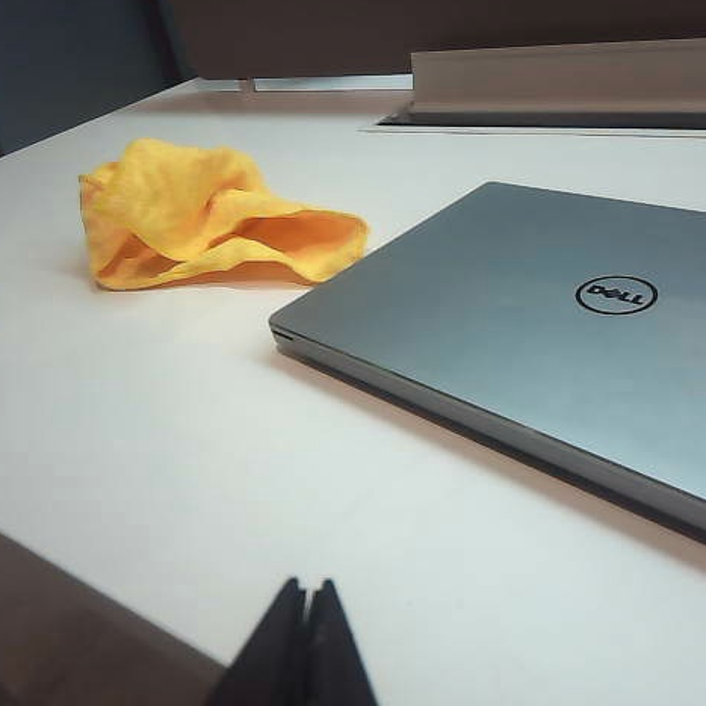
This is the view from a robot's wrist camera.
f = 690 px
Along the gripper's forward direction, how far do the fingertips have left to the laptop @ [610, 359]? 8.2 in
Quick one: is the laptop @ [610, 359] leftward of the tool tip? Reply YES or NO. NO
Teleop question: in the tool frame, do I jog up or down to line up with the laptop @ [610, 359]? down
